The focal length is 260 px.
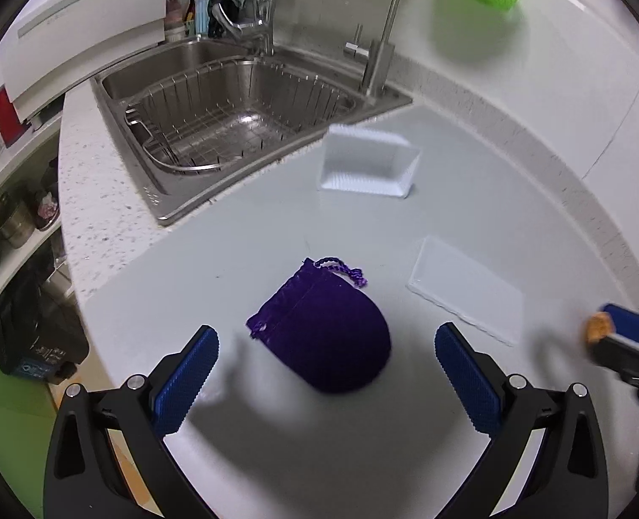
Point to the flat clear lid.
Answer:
[469,296]

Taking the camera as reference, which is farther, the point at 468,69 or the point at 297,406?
the point at 468,69

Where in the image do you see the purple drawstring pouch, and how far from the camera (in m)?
(329, 331), 0.144 m

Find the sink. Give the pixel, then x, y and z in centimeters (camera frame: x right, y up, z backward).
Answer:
(239, 106), at (-16.7, 31.5, -45.5)

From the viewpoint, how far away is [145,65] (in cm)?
47.2

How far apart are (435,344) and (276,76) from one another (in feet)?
1.589

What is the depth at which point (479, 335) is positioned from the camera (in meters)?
0.160

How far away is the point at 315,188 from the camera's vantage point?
210mm

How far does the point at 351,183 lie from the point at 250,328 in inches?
5.76

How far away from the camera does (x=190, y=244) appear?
169 millimetres

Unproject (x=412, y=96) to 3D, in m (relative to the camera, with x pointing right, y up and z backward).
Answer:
(0.157, 0.278, -0.362)

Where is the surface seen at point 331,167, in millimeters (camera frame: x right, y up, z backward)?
(10, 78, -211)

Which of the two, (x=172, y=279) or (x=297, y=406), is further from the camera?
(x=172, y=279)

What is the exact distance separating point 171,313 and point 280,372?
0.252 feet

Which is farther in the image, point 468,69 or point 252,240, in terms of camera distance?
point 468,69

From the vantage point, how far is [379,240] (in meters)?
0.191

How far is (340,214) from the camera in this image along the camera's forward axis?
0.652 feet

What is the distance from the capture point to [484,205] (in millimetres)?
235

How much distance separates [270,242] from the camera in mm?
177

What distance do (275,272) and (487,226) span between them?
0.675 feet

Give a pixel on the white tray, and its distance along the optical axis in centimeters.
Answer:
(367, 166), 20.6 centimeters
